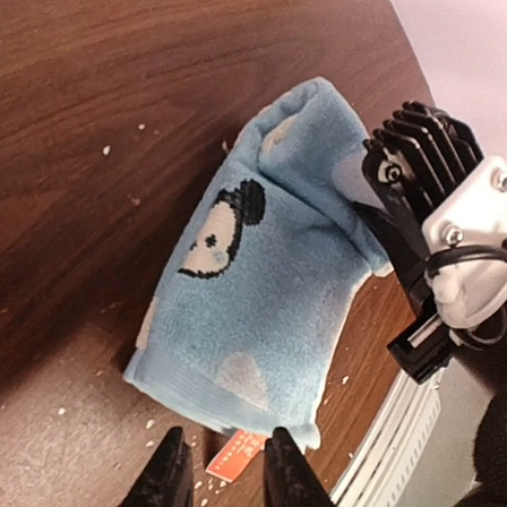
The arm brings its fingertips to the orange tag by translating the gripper 0.8 cm to the right, 7.8 cm down and 5.5 cm forward.
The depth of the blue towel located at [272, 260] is 18.5 cm.
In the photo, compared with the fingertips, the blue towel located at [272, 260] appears higher.
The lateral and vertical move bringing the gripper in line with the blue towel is 2.1 cm to the right and 0.4 cm up.
